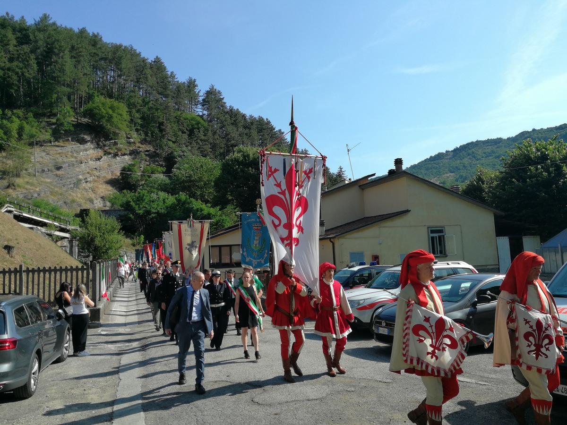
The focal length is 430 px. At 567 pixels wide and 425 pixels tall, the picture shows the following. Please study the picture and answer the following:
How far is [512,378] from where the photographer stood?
641 cm

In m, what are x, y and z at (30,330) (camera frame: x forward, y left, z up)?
(6.49, 3.85, -1.80)

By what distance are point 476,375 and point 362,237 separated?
53.5 feet

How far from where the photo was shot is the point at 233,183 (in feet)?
165

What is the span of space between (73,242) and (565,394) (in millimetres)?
44873

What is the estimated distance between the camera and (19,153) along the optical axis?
78688 mm

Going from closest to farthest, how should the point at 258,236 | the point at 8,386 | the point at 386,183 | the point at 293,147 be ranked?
1. the point at 8,386
2. the point at 293,147
3. the point at 258,236
4. the point at 386,183

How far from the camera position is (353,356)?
8.30 m

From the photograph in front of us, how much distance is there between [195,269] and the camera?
501 inches

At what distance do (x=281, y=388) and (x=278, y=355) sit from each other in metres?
2.40

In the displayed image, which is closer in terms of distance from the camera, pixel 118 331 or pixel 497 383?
pixel 497 383

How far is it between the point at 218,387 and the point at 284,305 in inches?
60.9

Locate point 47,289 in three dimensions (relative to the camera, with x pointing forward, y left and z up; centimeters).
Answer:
(2022, 1119, -366)

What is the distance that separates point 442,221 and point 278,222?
1989 centimetres

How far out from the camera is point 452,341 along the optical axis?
3.85 m

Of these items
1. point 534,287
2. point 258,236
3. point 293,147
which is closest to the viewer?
point 534,287

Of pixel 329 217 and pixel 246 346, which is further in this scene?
pixel 329 217

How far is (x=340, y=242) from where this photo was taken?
22.4 m

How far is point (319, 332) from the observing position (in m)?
6.77

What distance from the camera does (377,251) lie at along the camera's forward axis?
2308 centimetres

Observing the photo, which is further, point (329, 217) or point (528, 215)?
point (528, 215)

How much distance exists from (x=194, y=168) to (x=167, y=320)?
2714 inches

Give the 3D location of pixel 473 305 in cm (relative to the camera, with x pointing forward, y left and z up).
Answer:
(755, -337, -165)
